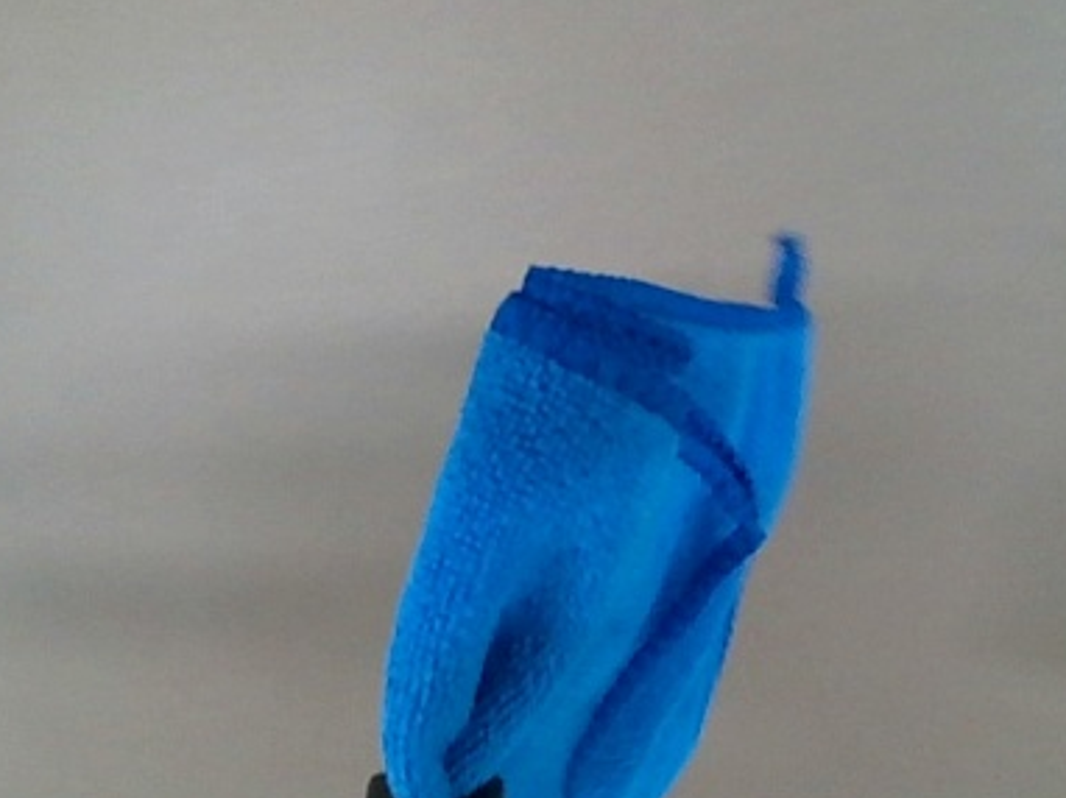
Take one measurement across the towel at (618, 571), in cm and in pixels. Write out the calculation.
Actual size ≈ 4.6 cm
Opposite edges: (426, 526), (736, 600)
Size in pixels = sqrt((736 - 426)^2 + (600 - 526)^2) = 319 px
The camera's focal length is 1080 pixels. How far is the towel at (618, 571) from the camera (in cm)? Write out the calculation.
Depth = focal length * actual size / size in pixels = 1080 * 4.6 / 319 = 15.6 cm
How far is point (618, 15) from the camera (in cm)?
43.0
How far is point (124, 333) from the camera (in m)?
0.561
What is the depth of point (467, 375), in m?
0.489
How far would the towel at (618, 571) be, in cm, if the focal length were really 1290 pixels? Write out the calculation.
Depth = focal length * actual size / size in pixels = 1290 * 4.6 / 319 = 18.6 cm
